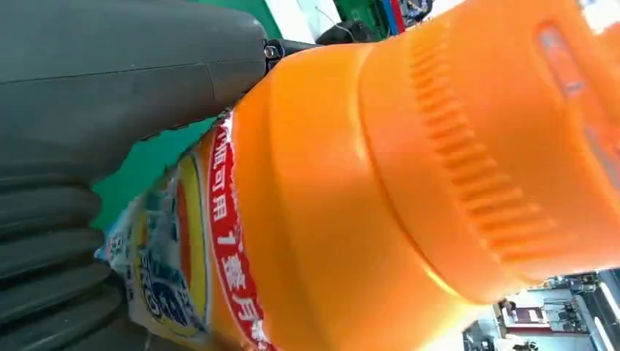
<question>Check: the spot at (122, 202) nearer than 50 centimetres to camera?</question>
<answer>yes</answer>
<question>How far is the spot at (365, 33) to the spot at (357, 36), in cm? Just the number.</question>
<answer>2.7</answer>
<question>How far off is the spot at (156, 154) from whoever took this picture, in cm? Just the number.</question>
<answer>38.2</answer>
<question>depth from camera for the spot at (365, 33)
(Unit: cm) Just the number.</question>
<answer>83.1</answer>
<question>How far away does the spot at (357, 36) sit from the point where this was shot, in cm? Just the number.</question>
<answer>82.7</answer>
